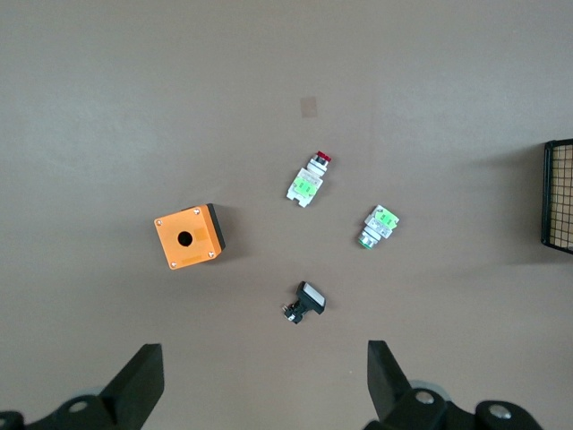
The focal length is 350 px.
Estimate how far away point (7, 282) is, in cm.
57.8
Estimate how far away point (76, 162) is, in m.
0.543
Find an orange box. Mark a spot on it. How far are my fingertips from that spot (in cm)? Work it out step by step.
Where the fingertips would meet: at (267, 350), depth ≈ 16.4 cm
Orange box: at (190, 233), depth ≈ 48.7 cm
Forward = object depth - fingertip depth = 48.7 - 16.4 = 32.3 cm
Right of the fingertips ≈ -12.9 cm
Down from the fingertips ≈ -4.2 cm
Total distance = sqrt(forward^2 + right^2 + down^2) = sqrt(32.3^2 + (-12.9)^2 + (-4.2)^2) = 35.0 cm
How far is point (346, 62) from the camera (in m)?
0.503
